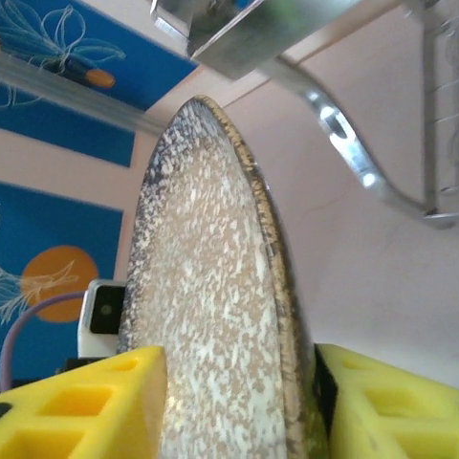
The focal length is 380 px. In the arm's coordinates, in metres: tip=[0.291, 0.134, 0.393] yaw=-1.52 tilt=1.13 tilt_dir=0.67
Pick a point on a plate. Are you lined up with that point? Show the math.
Plate: at (215, 287)
Where the gripper would land if it went straight down: right of the picture
Gap right in the picture ≈ -0.046 m
Gap up in the picture ≈ 0.030 m
Picture right, in the arm's axes = (cos(yaw), sin(yaw)) = (cos(-1.52), sin(-1.52)) = (0.051, -0.999)
Picture up, in the arm's axes = (-sin(yaw), cos(yaw)) = (0.999, 0.051)
Move = gap right × picture right + gap up × picture up = -0.046 × (0.051, -0.999) + 0.030 × (0.999, 0.051) = (0.028, 0.047) m
New position = tip + move = (0.291, 0.134) + (0.028, 0.047) = (0.319, 0.181) m
Length of the move = √(0.028² + 0.047²) = 0.055 m
Lined up (within 0.02 m)? 0.055 ≥ 0.02, so no
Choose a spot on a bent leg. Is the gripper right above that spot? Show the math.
Bent leg: at (346, 142)
Where the gripper would land if it went straight down: right of the picture
Gap right in the picture ≈ -0.075 m
Gap up in the picture ≈ 0.180 m
Picture right, in the arm's axes = (cos(yaw), sin(yaw)) = (cos(-1.52), sin(-1.52)) = (0.051, -0.999)
Picture up, in the arm's axes = (-sin(yaw), cos(yaw)) = (0.999, 0.051)
Move = gap right × picture right + gap up × picture up = -0.075 × (0.051, -0.999) + 0.180 × (0.999, 0.051) = (0.176, 0.084) m
New position = tip + move = (0.291, 0.134) + (0.176, 0.084) = (0.467, 0.218) m
Length of the move = √(0.176² + 0.084²) = 0.195 m
Lined up (within 0.02 m)? 0.195 ≥ 0.02, so no
